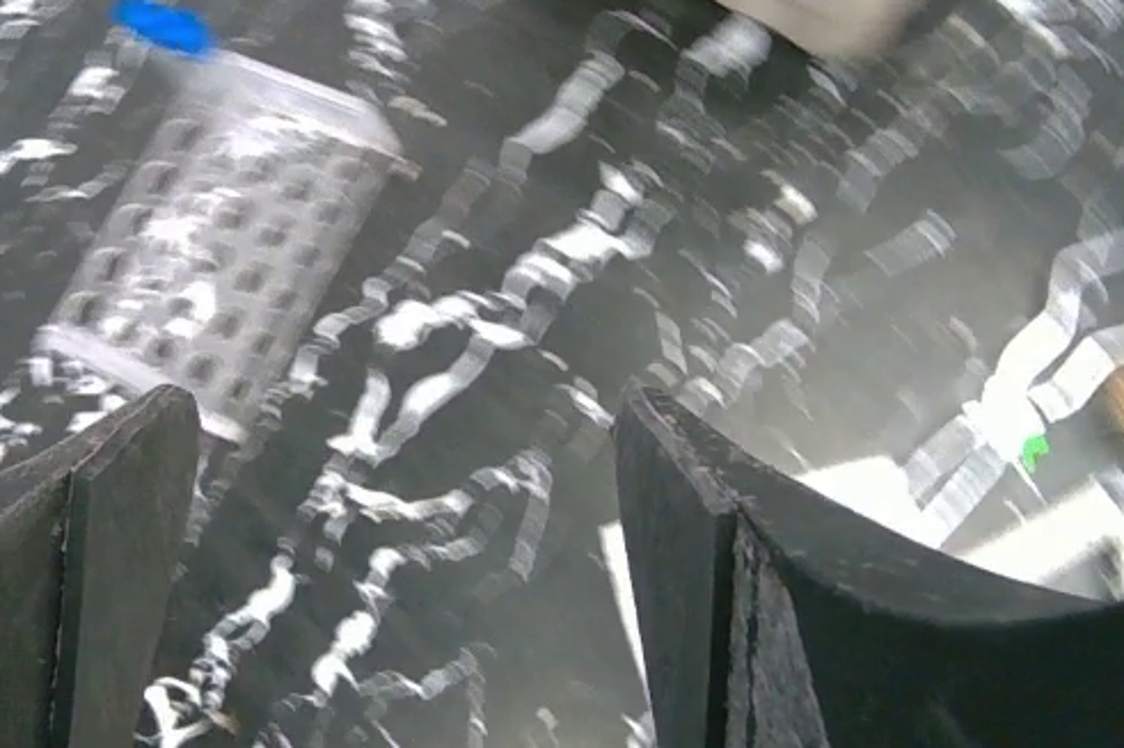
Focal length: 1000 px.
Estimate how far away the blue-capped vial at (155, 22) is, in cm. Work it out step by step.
Real size ≈ 3.6 cm
Edge pixels: (112, 7), (215, 43)
Size in pixels = √((215 − 112)² + (43 − 7)²) = 109 px
Distance = focal length × real size ÷ size in pixels = 1000 × 3.6 ÷ 109 = 33.0 cm
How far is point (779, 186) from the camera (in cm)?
35.4
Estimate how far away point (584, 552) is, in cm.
33.3
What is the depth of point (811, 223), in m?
0.347
